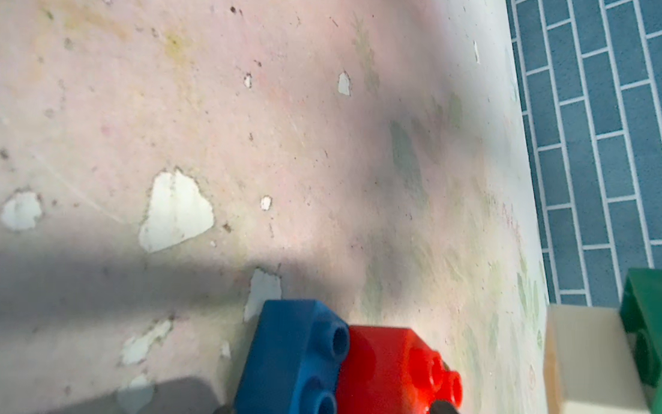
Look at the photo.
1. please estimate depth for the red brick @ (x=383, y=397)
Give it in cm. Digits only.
10.0
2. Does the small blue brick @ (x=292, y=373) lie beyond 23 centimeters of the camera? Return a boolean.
False
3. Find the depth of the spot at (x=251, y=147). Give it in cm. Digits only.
11.6
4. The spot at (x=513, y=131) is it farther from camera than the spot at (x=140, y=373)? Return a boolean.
True
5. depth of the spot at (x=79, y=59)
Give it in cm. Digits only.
7.9
